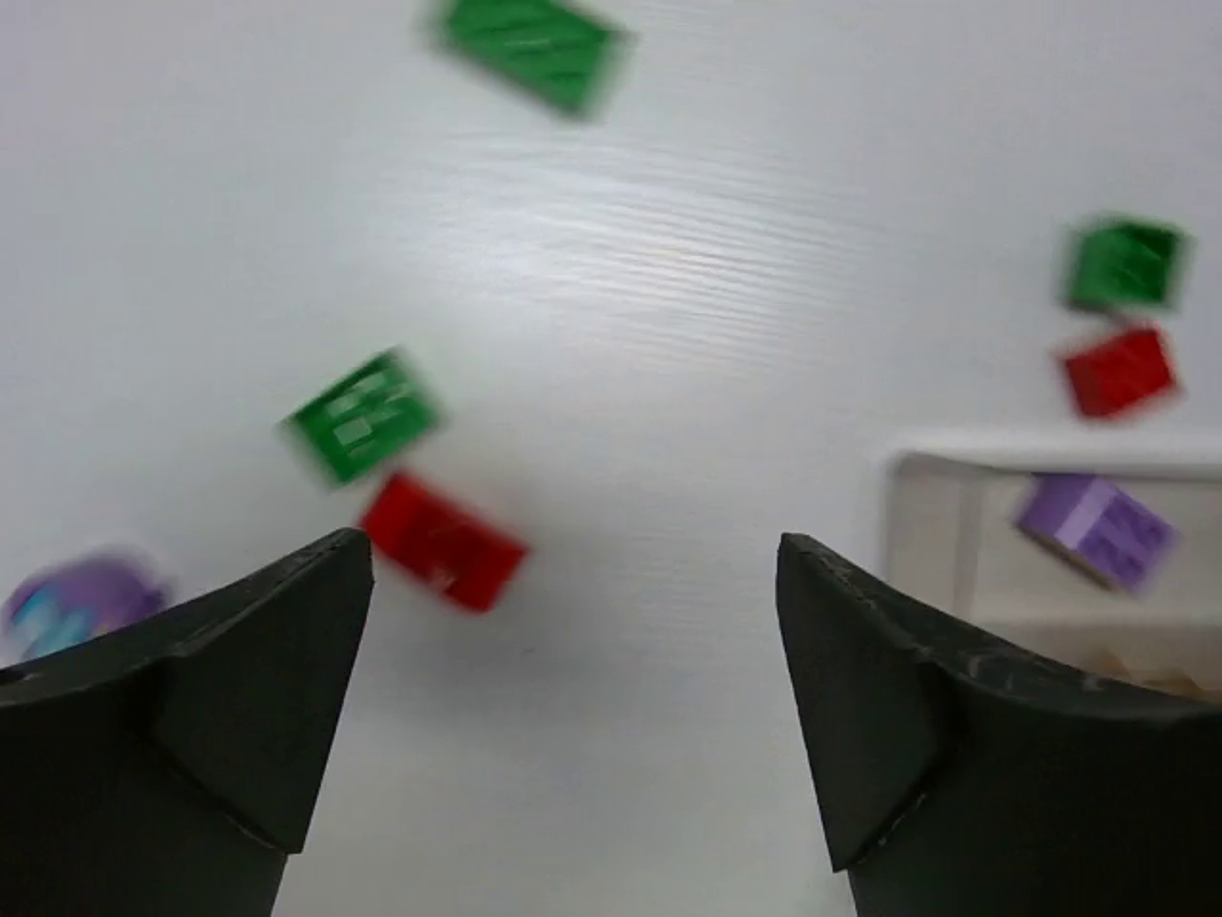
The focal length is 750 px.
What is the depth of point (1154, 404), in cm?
32.4
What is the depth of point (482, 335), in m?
0.293
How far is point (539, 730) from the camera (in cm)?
31.5
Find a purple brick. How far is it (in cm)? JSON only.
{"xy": [1079, 514], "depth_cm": 30.6}
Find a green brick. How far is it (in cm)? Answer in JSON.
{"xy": [375, 409], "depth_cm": 27.7}
